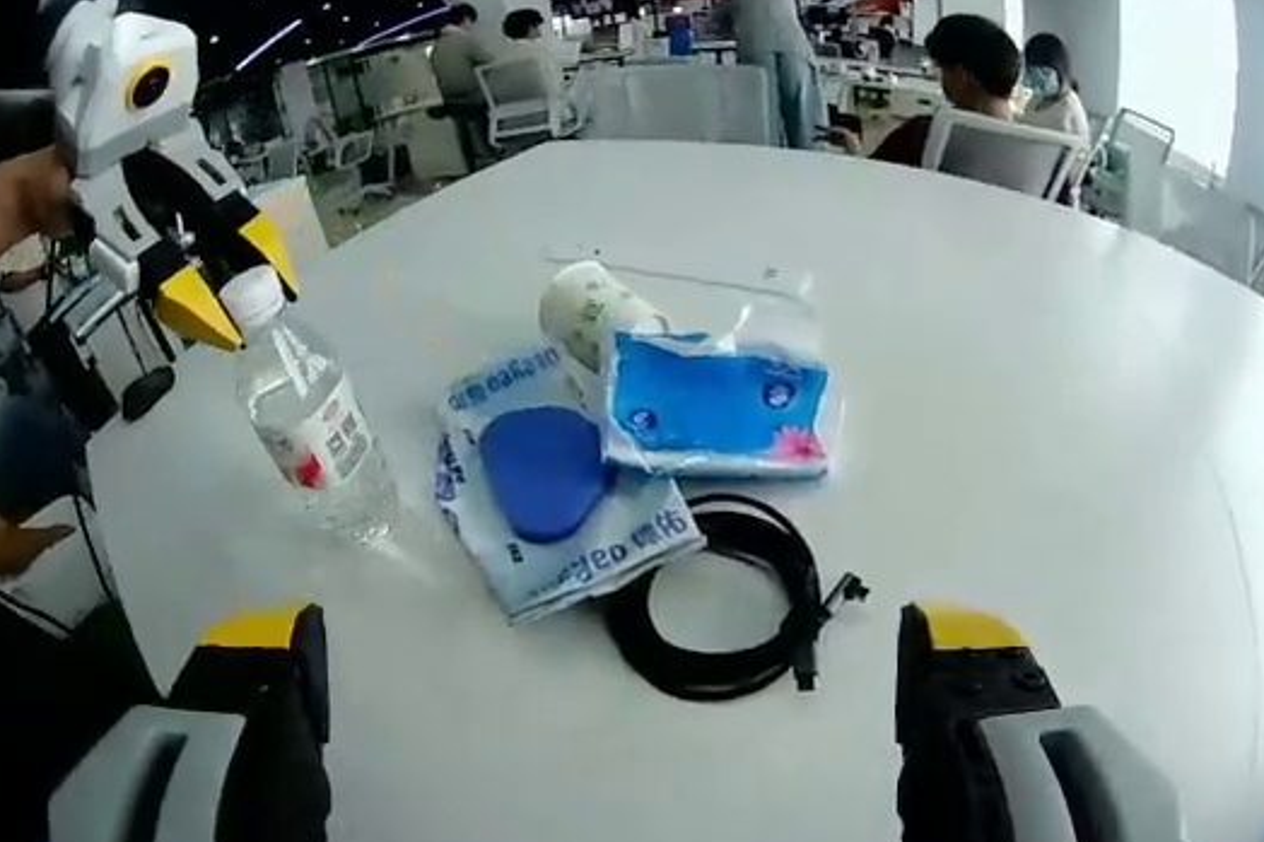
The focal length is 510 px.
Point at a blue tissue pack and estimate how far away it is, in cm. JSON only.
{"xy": [698, 406], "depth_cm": 30.8}
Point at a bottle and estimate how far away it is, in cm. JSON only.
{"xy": [297, 394], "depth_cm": 22.4}
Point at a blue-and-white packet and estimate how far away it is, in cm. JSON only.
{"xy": [640, 527], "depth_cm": 27.1}
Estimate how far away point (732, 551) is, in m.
0.279
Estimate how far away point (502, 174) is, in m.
1.024
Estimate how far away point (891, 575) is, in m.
0.246
